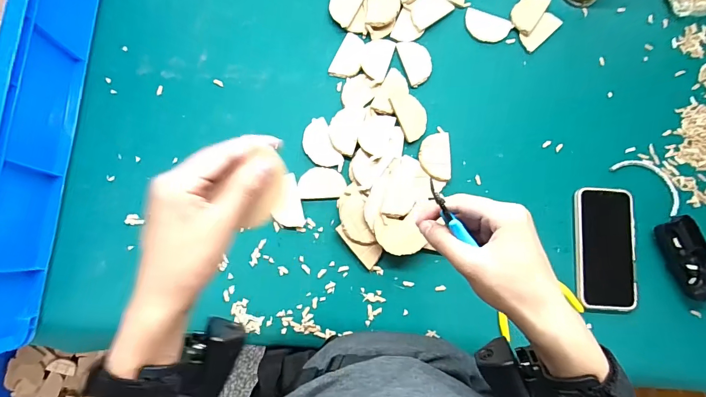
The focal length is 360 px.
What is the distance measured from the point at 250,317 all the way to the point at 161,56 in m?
0.391

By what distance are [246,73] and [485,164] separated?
36.9cm

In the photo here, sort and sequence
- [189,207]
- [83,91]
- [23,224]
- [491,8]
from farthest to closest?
1. [491,8]
2. [83,91]
3. [23,224]
4. [189,207]

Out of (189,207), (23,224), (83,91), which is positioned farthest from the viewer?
(83,91)

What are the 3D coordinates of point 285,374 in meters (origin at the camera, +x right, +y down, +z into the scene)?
(-0.073, 0.191, 0.389)

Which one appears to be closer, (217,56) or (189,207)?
(189,207)

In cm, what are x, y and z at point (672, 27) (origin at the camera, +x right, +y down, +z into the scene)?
(49.6, -26.7, 56.0)

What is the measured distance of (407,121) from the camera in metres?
0.505

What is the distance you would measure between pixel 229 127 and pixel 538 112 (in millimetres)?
448

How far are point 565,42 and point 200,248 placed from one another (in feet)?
1.940

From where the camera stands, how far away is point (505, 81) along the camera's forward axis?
536 mm

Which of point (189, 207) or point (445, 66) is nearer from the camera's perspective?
point (189, 207)

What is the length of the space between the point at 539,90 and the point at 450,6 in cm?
18.4

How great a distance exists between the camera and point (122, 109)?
0.500 m

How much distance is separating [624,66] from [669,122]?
105 millimetres

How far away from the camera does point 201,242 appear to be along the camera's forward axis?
0.231 meters

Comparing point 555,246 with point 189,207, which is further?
point 555,246

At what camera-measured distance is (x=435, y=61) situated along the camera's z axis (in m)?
0.533

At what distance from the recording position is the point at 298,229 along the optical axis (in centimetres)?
48.5

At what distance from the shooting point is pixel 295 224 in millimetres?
485

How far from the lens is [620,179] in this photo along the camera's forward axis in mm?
511

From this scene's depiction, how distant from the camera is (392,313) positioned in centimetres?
47.4

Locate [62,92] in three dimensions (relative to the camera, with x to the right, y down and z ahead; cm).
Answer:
(-38.7, -14.1, 48.1)
